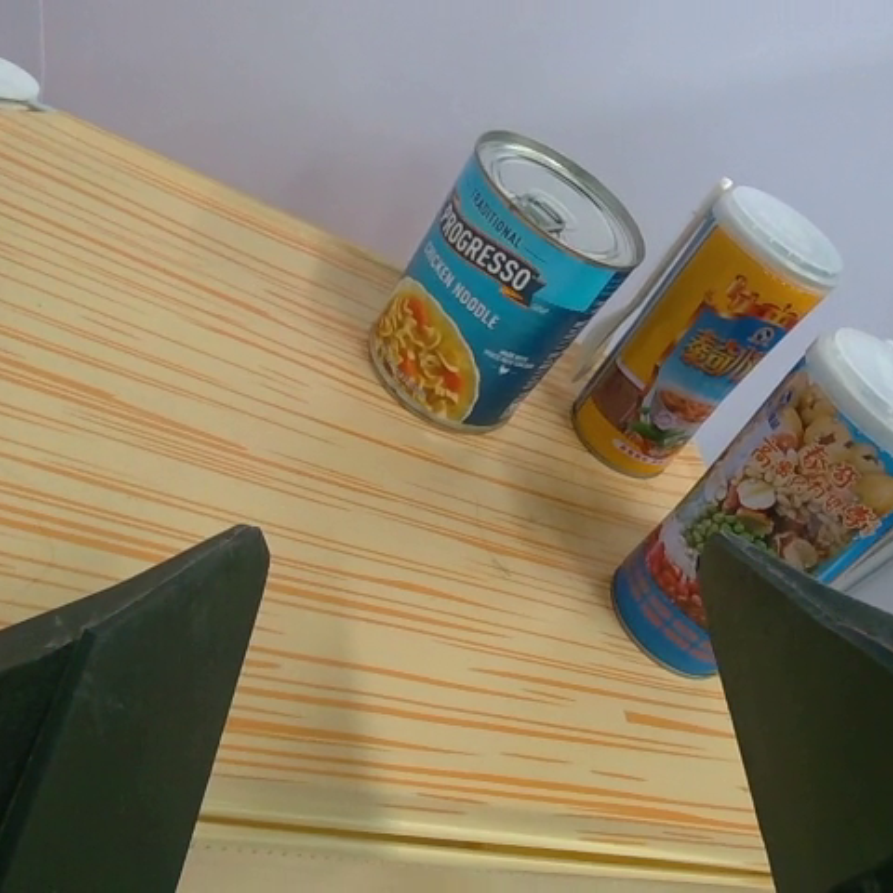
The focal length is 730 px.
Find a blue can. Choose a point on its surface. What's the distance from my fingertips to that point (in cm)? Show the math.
Where the fingertips would meet: pixel (474, 548), depth ≈ 14.9 cm
Blue can: pixel (527, 250), depth ≈ 27.7 cm
Forward = object depth − fingertip depth = 27.7 − 14.9 = 12.8 cm
Right of the fingertips ≈ 1.7 cm
Down from the fingertips ≈ -9.8 cm
Straight-line distance = √(forward² + right² + down²) = √(12.8² + 1.7² + (-9.8)²) = 16.2 cm
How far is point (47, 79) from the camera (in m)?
0.401
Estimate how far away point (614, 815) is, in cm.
23.8
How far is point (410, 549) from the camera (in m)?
0.274
